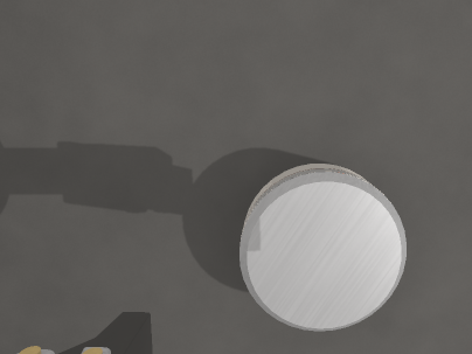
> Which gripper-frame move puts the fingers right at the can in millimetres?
5 mm right / 4 mm up / 71 mm forward
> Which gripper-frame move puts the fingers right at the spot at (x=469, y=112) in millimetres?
90 mm right / 68 mm up / 113 mm forward
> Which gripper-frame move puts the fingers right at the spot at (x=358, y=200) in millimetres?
22 mm right / 28 mm up / 73 mm forward
